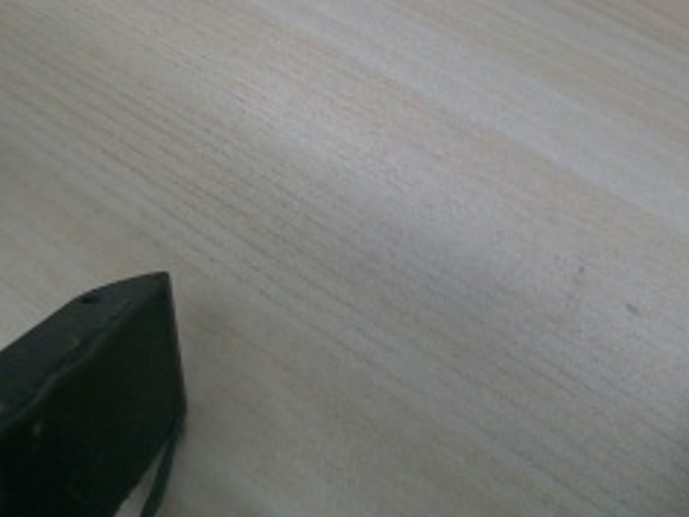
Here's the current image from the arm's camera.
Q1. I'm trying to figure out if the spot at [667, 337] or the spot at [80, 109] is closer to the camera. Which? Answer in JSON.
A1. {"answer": "spot at [667, 337]"}

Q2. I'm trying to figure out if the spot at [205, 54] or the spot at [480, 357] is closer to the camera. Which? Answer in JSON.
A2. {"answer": "spot at [480, 357]"}

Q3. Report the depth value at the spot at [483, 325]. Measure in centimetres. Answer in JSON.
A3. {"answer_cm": 10.1}

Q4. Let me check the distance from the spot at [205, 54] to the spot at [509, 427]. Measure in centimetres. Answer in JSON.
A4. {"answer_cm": 9.5}

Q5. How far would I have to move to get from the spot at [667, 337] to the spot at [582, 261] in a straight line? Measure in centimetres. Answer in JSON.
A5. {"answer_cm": 1.8}

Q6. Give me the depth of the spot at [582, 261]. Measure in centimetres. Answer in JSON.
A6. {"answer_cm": 10.4}

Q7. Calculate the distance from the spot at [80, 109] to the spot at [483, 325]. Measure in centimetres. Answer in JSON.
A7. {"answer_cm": 8.9}

